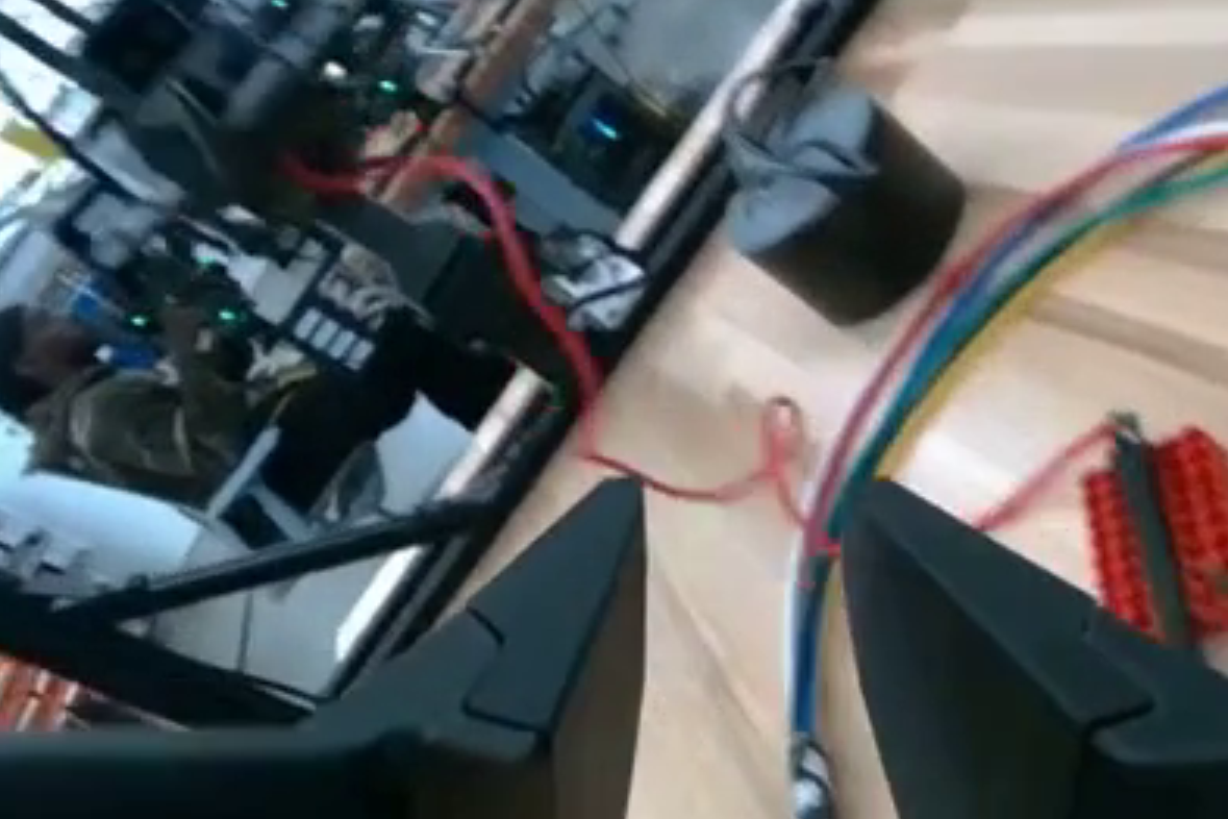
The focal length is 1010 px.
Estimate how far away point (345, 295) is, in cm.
229.2
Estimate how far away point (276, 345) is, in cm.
234.3
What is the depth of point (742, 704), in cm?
45.0
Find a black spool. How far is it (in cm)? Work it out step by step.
Position in the image: (848, 201)
Edges: (773, 145), (921, 280)
Apparent size = √((921 − 773)² + (280 − 145)²) = 200 px
Real size ≈ 10.2 cm
Depth = focal length × real size / apparent size = 1010 × 10.2 / 200 = 51.5 cm
